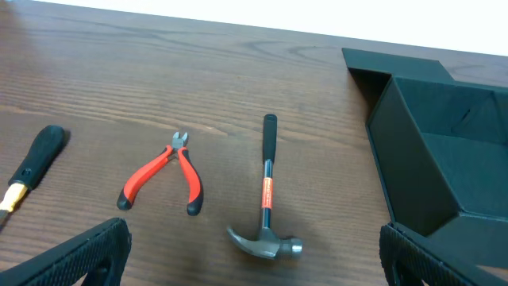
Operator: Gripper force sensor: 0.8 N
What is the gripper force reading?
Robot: 0.8 N
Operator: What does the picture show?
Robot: A wooden table holds a hammer, red-handled pliers, a partly visible black-handled tool and a dark green bin, with dark gripper fingers at the lower edges.
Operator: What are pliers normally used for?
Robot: They are used for gripping, bending or cutting things such as wire.
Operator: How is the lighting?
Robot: The scene is evenly lit and clear enough to make out the objects.
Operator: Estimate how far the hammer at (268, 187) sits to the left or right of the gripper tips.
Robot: For the hammer at (268, 187): 1.3 cm to the right.
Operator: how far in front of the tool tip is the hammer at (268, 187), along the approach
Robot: I'd say 14.2 cm.
